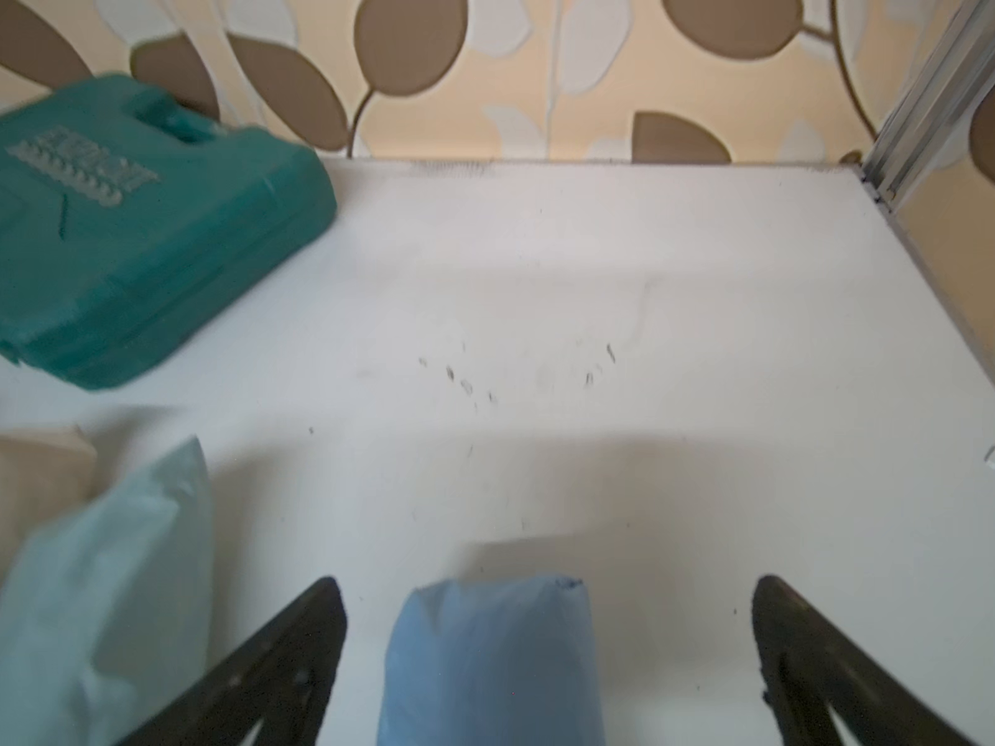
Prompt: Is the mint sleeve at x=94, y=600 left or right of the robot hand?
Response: left

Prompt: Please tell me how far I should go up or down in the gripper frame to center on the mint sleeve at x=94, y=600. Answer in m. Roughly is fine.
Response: down by 0.03 m

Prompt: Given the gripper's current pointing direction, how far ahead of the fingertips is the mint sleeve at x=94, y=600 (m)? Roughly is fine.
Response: around 0.02 m

